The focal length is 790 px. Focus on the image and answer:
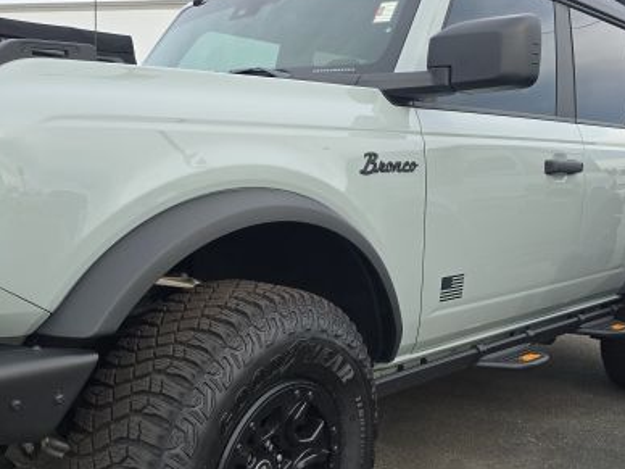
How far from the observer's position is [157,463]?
160cm

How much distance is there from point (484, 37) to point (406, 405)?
2.31m

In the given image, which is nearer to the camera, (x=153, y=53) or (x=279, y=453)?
(x=279, y=453)

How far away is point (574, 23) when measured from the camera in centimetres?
364

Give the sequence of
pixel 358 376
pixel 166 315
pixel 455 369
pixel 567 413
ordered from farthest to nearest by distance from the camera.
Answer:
pixel 567 413 > pixel 455 369 > pixel 358 376 > pixel 166 315

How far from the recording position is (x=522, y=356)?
3.18 m

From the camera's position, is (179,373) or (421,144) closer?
(179,373)

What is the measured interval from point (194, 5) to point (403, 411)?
7.07 ft

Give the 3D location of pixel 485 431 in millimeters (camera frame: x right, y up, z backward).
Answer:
(798, -910, -3686)

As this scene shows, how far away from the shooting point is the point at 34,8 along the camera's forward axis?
960 centimetres

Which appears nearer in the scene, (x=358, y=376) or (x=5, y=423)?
(x=5, y=423)

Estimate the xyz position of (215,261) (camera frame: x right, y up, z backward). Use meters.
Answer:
(-0.28, -0.08, -2.27)

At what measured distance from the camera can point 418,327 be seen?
2596 millimetres

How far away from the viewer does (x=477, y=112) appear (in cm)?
280

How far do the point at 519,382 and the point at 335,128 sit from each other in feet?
9.33

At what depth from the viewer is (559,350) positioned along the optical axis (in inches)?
214

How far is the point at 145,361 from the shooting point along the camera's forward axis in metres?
1.71

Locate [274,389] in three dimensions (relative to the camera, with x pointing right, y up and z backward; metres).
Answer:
(-0.09, -0.38, -1.93)

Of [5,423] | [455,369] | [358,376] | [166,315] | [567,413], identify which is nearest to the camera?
[5,423]

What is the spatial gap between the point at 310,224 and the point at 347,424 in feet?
1.86

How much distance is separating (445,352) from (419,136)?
845 mm

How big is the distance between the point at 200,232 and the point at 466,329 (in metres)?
1.45

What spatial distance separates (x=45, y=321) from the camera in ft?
5.22
